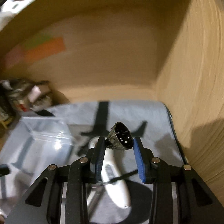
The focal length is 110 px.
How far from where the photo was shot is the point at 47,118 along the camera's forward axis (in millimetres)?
212

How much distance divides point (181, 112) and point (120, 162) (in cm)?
16.9

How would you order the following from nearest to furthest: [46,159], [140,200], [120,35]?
[140,200], [46,159], [120,35]

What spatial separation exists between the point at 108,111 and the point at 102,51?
0.197 meters

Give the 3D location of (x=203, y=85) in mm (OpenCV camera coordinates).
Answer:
(142, -44, 118)

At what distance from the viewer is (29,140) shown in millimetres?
238

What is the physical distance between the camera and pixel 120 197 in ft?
0.413

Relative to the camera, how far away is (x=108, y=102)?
0.350 metres

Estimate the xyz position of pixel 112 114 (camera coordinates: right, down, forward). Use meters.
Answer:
(0.001, 0.006, 0.311)

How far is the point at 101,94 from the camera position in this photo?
0.409m

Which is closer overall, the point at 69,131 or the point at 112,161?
the point at 112,161

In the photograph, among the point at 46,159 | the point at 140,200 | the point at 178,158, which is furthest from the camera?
the point at 46,159

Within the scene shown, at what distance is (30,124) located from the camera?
23.8cm

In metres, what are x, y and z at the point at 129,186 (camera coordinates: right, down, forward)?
(0.029, 0.130, 0.152)

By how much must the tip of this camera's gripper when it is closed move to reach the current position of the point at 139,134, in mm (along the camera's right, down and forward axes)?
(56, 13, 118)

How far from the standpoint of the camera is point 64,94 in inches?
16.14

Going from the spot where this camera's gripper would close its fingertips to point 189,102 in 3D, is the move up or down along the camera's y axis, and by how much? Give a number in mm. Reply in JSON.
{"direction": "up", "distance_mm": 59}

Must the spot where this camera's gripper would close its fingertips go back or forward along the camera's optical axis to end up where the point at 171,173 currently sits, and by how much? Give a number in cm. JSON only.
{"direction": "back", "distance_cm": 6.8}

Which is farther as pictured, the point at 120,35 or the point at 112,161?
the point at 120,35

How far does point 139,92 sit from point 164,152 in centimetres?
25.4

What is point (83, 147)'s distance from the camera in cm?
21.4

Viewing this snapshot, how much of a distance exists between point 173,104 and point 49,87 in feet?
1.506

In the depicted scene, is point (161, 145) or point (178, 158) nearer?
point (178, 158)

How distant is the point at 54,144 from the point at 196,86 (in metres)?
0.338

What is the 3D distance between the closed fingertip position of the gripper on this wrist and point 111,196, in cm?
9.7

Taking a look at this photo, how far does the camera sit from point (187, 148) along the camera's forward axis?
0.169 meters

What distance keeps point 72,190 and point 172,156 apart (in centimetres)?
20.5
